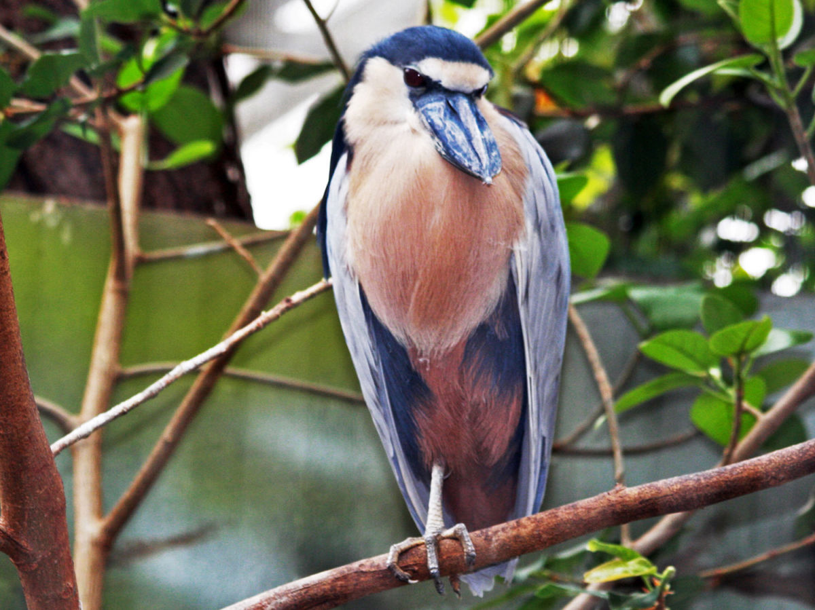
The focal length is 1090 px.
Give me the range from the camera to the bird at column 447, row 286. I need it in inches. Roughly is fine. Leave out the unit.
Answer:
30
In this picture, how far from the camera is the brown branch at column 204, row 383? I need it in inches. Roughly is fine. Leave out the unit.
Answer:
35
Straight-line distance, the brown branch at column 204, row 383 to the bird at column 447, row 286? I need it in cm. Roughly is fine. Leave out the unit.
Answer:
25
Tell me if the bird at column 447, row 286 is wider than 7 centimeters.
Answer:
yes
